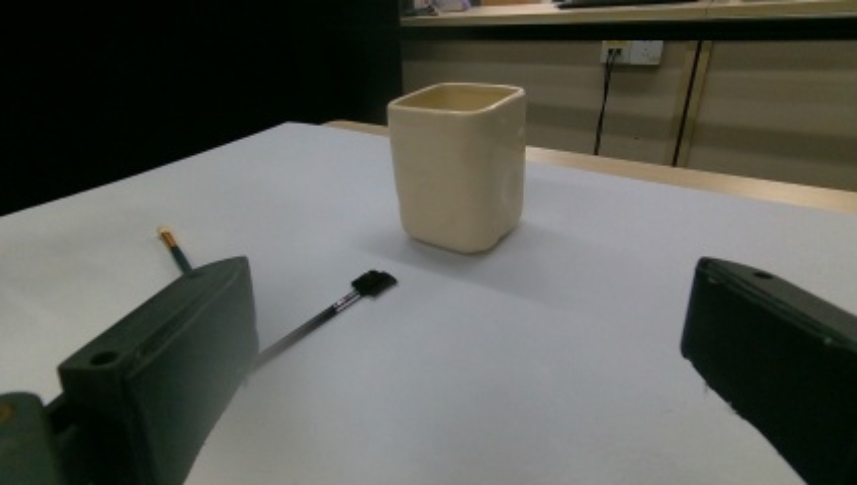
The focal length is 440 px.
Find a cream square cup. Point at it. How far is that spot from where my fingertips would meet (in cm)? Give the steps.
Where the fingertips would meet: at (462, 266), depth ≈ 11.2 cm
Cream square cup: at (455, 122), depth ≈ 27.7 cm
Ahead = object depth - fingertip depth = 27.7 - 11.2 = 16.5 cm
Right of the fingertips ≈ 0.9 cm
Down from the fingertips ≈ -8.2 cm
Total distance = sqrt(ahead^2 + right^2 + down^2) = sqrt(16.5^2 + 0.9^2 + (-8.2)^2) = 18.4 cm
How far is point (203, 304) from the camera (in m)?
0.07
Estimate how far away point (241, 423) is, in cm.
21.9
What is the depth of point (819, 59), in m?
1.09
